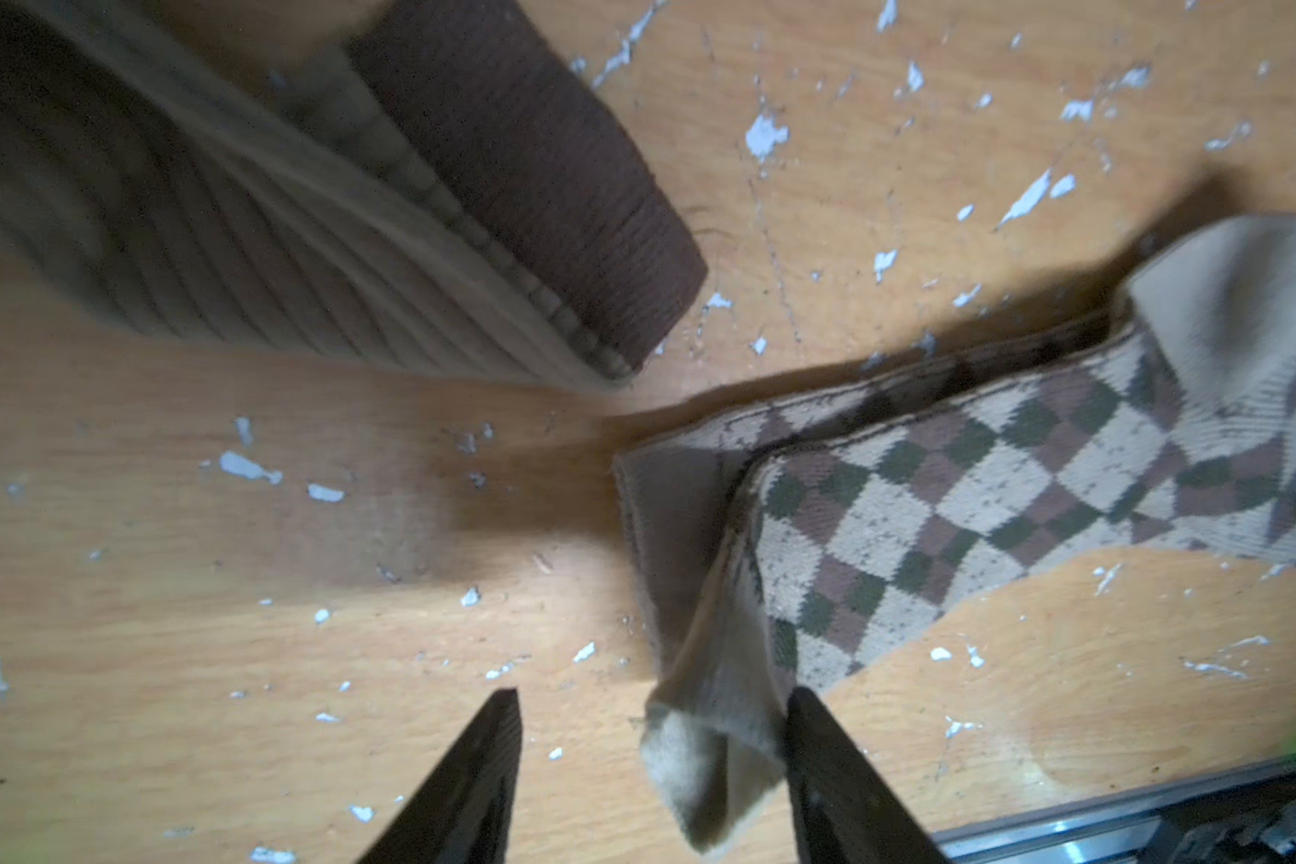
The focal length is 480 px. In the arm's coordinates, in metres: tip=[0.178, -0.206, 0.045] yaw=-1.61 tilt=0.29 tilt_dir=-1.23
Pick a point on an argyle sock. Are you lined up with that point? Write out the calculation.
Argyle sock: pixel (1150, 442)
Where the gripper would land: (597, 583)
Gap right in the image ≈ 0.167 m
Gap up in the image ≈ 0.026 m
Image right, in the arm's axes = (cos(yaw), sin(yaw)) = (cos(-1.61), sin(-1.61)) = (-0.039, -0.999)
Image up, in the arm's axes = (-sin(yaw), cos(yaw)) = (0.999, -0.039)
Move = gap right × image right + gap up × image up = 0.167 × (-0.039, -0.999) + 0.026 × (0.999, -0.039) = (0.019, -0.168) m
New position = tip + move = (0.178, -0.206) + (0.019, -0.168) = (0.197, -0.374) m
Length of the move = √(0.019² + (-0.168)²) = 0.169 m
Lined up (within 0.02 m)? 0.169 ≥ 0.02, so no
